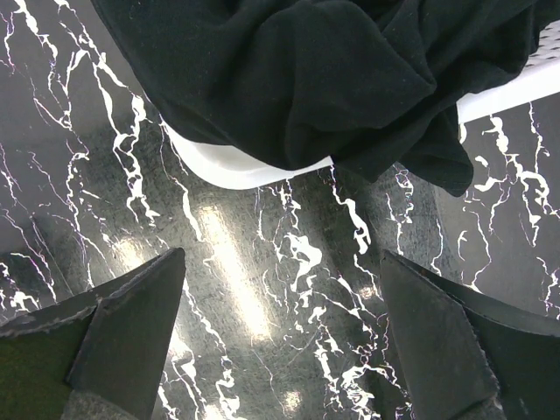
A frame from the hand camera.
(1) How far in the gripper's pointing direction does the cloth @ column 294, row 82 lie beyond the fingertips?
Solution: About 0.044 m along the axis.
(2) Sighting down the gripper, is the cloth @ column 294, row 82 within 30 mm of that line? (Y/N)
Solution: N
